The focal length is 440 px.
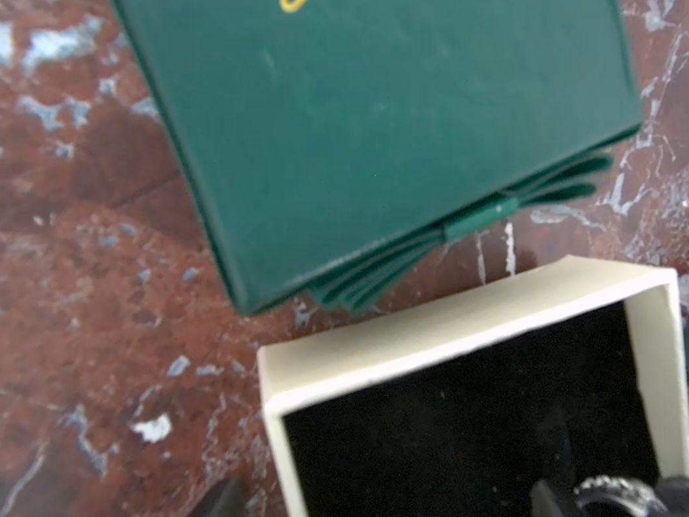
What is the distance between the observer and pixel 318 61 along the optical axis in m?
0.064

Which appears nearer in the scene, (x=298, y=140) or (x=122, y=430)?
(x=298, y=140)

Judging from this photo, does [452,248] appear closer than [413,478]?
No

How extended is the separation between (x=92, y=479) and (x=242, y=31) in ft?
0.279

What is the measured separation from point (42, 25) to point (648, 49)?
15.3 cm

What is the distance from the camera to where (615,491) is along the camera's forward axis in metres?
0.087

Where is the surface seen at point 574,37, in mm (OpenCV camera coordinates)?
(42, -38, 76)

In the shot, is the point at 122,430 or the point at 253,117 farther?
the point at 122,430

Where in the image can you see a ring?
(612, 486)

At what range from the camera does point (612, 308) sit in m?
0.094

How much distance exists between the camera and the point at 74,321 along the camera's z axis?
9.1cm

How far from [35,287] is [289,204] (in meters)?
0.056

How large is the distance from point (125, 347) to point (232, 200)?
0.048 m

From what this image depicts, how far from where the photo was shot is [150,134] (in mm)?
92

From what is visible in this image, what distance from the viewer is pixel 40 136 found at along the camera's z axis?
0.087 m

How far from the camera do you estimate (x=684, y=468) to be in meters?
0.093

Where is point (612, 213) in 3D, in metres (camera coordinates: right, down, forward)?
(0.082, -0.013, 0.126)

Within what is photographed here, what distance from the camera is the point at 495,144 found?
73 millimetres
